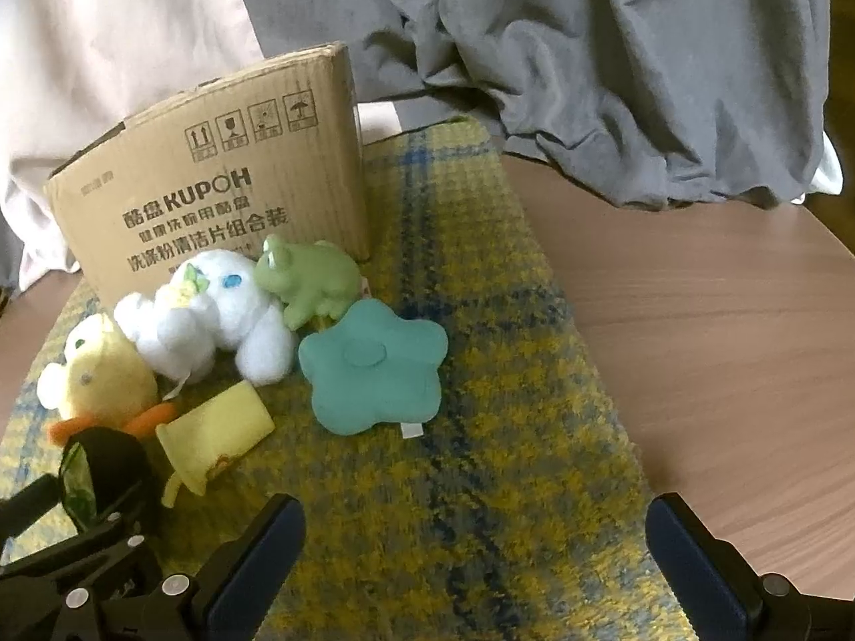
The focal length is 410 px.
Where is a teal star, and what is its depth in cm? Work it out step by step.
Pixel: (369, 370)
Endpoints: (305, 375), (446, 352)
Apparent size = √((446 − 305)² + (375 − 352)²) = 143 px
True size ≈ 7.3 cm
Depth = focal length × true size ÷ apparent size = 410 × 7.3 ÷ 143 = 20.9 cm
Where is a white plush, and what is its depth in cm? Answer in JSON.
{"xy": [210, 307], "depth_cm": 18.9}
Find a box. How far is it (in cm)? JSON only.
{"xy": [254, 153], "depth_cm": 19.3}
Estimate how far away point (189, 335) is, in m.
0.181
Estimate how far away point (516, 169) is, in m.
0.392
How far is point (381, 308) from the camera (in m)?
0.217
